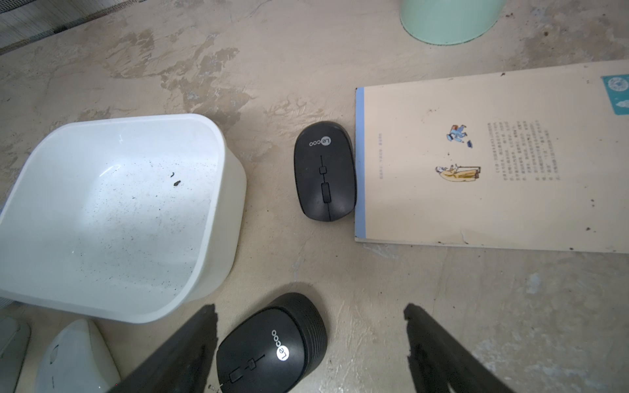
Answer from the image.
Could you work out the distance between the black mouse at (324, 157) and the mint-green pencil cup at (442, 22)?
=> approx 0.186 metres
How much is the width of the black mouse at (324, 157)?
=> Maybe 0.056 metres.
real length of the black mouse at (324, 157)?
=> Looks like 0.091 metres.
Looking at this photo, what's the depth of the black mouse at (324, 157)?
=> It's roughly 0.206 metres from the lens.
